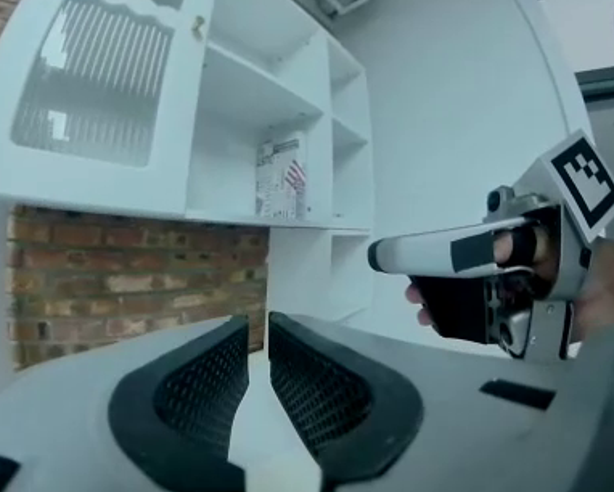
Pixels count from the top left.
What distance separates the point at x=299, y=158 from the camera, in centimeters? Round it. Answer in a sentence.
The camera is separated from the point at x=299, y=158 by 62 cm.
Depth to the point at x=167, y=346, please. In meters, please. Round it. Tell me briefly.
The point at x=167, y=346 is at a depth of 0.08 m.
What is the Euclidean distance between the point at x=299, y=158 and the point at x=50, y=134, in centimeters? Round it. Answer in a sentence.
The direct distance between the point at x=299, y=158 and the point at x=50, y=134 works out to 55 cm.
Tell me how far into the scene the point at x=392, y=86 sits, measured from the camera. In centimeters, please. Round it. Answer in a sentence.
From the viewpoint of this photo, the point at x=392, y=86 is 104 cm away.
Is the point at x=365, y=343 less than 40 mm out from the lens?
No.
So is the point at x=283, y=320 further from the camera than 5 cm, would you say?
Yes.
